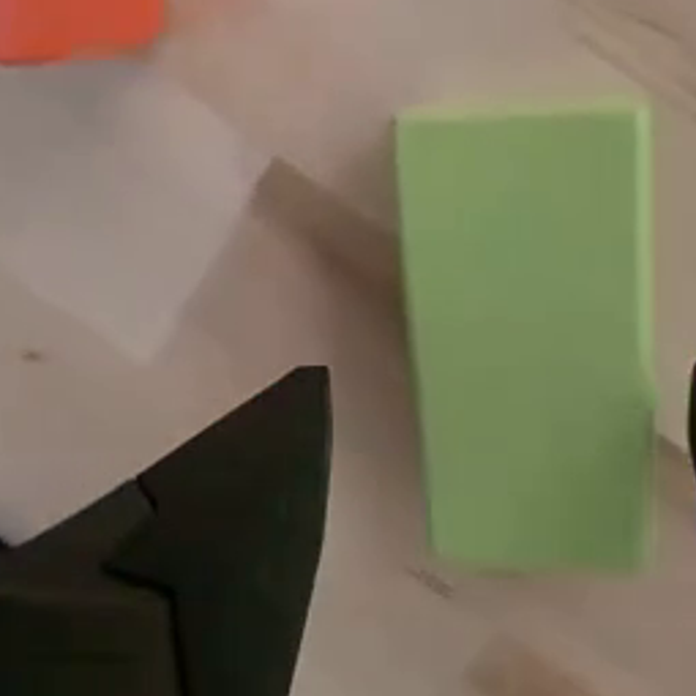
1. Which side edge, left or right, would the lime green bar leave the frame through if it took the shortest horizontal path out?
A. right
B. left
A.
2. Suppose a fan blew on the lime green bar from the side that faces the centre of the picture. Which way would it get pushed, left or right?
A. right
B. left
A.
